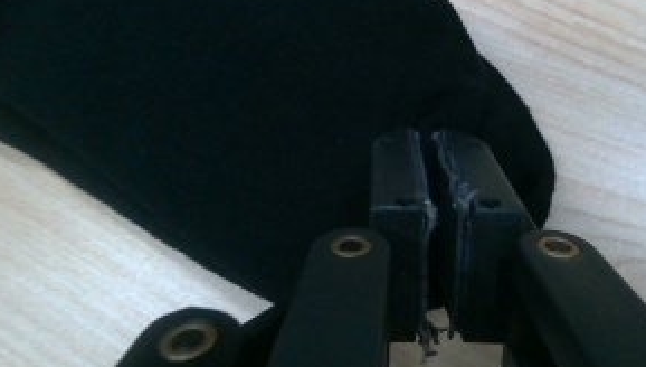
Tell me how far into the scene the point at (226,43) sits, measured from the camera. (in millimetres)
Approximately 122 millimetres.
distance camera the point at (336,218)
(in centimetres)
Approximately 10.3 centimetres.
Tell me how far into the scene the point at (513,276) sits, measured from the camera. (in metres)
Approximately 0.069 metres.
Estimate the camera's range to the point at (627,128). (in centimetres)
Approximately 10.7 centimetres.
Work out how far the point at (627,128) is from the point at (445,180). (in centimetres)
Approximately 5.8 centimetres.
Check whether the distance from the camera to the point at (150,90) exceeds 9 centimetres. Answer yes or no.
Yes.
